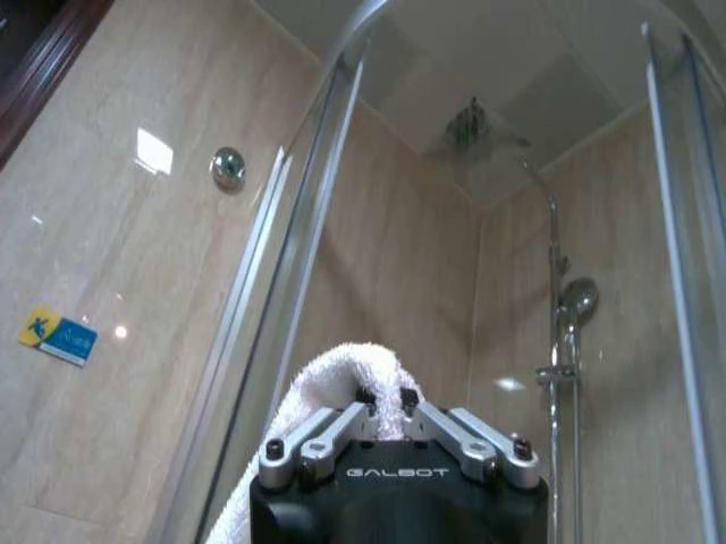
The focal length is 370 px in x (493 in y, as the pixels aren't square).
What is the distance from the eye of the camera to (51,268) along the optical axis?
31.39 inches

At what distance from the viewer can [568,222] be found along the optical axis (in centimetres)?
111.1

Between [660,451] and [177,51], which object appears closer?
[660,451]

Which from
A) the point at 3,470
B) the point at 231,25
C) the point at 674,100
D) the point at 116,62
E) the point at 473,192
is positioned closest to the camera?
the point at 674,100

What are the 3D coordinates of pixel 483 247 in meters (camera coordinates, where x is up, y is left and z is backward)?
(0.085, -0.443, -1.405)

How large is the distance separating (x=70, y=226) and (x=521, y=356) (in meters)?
1.183

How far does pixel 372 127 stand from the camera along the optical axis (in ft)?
4.462

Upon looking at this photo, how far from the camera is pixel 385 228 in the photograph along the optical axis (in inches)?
51.14

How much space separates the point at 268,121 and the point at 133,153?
37.8 centimetres

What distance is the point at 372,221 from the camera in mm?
1272

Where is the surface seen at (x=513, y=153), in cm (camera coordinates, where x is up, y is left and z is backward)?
(32.3, -50.7, -128.1)

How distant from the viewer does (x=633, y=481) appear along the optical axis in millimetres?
791

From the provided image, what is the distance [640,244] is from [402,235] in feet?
2.302

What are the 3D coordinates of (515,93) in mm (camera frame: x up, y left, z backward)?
(421, -452, -1122)

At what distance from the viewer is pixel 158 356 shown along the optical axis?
0.887 m

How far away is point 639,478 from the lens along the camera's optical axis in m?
0.783

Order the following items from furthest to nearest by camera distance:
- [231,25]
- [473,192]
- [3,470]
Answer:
[473,192]
[231,25]
[3,470]

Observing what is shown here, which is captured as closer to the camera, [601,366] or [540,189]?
[601,366]

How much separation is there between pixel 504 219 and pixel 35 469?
1420 millimetres

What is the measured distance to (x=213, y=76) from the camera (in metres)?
1.078

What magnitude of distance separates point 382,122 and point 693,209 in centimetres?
100.4

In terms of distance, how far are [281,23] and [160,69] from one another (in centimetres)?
40.8
